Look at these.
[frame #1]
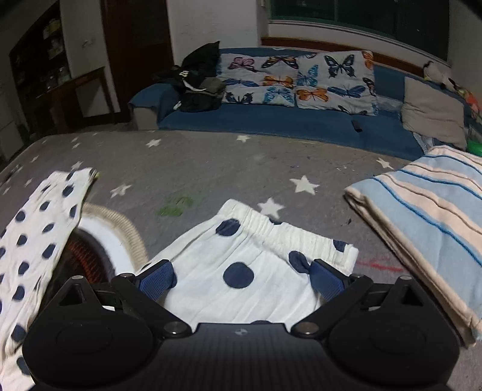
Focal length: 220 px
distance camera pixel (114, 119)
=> approx. 225 cm
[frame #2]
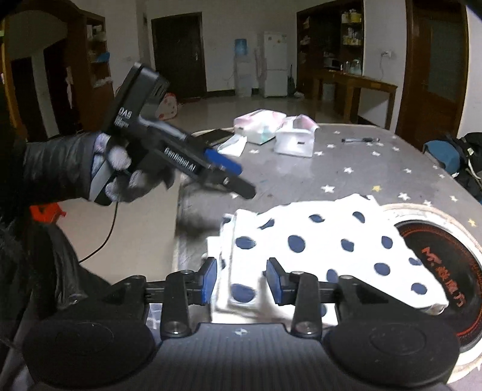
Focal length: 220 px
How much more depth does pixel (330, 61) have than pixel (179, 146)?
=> approx. 294 cm
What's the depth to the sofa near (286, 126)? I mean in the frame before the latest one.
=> approx. 108 cm
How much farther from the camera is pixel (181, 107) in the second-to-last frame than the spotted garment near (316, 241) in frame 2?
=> 104 cm
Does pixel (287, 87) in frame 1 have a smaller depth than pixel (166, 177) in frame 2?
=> no
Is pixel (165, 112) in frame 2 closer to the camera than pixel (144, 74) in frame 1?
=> no
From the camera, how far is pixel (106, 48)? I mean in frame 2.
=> approx. 257 cm
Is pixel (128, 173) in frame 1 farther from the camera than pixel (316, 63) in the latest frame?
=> no
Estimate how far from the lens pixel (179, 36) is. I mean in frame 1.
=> approx. 147 cm
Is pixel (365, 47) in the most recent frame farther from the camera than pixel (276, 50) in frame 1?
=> yes
